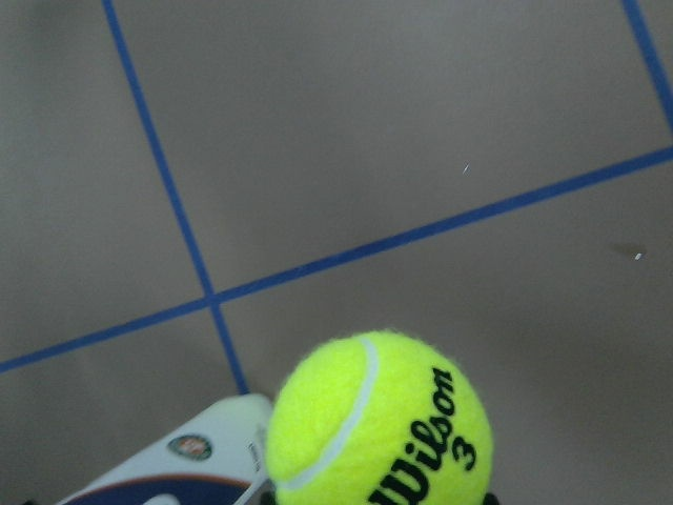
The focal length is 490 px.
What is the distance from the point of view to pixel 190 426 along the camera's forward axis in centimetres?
33.9

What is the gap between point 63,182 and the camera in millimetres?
467

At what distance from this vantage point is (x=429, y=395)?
0.121 meters

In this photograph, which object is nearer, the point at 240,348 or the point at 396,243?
the point at 396,243

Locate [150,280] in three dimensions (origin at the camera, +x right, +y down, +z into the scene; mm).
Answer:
(-173, 28, 453)

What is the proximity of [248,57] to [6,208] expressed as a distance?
0.292 m

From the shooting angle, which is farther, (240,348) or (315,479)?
(240,348)

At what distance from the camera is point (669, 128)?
13.65 inches

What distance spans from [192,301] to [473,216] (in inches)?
10.15

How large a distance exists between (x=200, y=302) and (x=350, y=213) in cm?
16.1

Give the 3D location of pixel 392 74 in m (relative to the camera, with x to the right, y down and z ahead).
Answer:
(0.045, -0.142, 0.390)

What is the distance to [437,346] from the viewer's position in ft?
1.294

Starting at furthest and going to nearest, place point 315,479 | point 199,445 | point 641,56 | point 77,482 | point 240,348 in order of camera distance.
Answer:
point 77,482 → point 240,348 → point 641,56 → point 199,445 → point 315,479

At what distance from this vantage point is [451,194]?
0.385m

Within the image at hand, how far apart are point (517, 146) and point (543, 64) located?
6.3cm

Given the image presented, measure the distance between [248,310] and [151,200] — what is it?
0.136 metres

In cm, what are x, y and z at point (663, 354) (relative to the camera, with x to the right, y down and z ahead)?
(24.1, 7.6, 35.7)

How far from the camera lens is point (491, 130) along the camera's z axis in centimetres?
37.6

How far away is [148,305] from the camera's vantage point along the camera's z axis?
455 millimetres

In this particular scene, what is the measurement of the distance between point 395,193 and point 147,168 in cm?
22.9

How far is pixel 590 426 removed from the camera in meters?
0.372

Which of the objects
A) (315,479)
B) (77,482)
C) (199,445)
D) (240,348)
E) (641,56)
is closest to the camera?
(315,479)

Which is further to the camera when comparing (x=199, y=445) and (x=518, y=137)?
(x=518, y=137)
